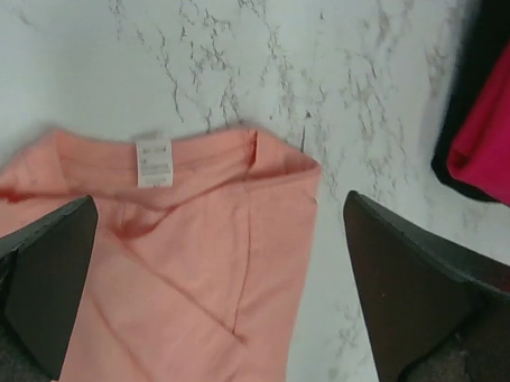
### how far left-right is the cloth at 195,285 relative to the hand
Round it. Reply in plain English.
Centering the tool tip on the cloth at 195,285 calls for a sideways translation of 2 centimetres to the left.

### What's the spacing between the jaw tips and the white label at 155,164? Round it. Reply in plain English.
From the fingertips, the distance to the white label at 155,164 comes to 18 centimetres.

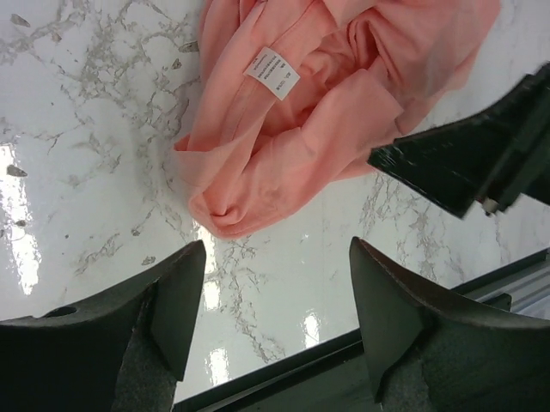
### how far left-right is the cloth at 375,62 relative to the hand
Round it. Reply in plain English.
Centering the tool tip on the cloth at 375,62 calls for a sideways translation of 8 centimetres to the right.

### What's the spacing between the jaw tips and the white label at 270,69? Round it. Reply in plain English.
From the fingertips, the distance to the white label at 270,69 comes to 15 centimetres.

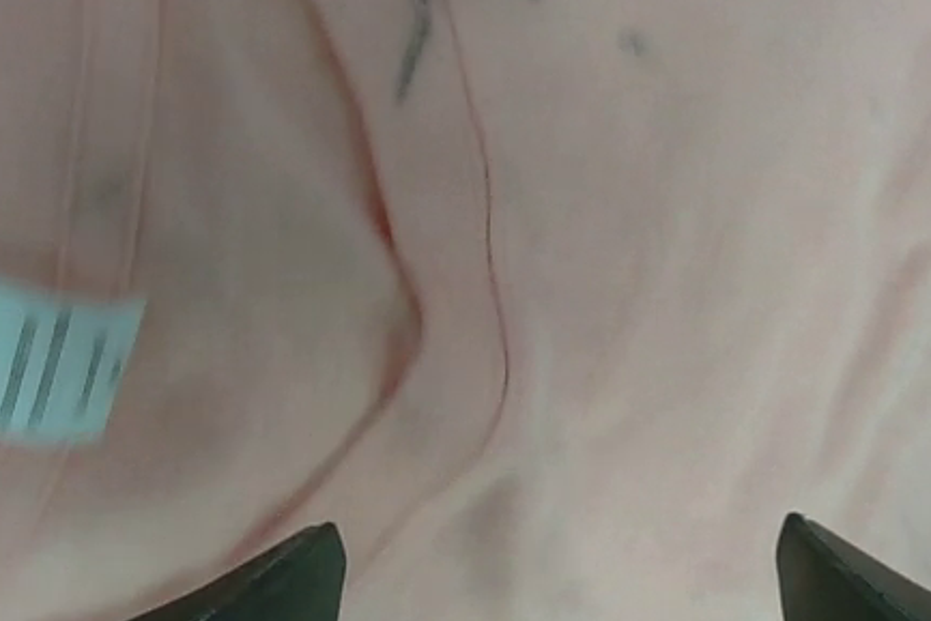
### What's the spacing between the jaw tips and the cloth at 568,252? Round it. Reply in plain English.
From the fingertips, the distance to the cloth at 568,252 comes to 7 centimetres.

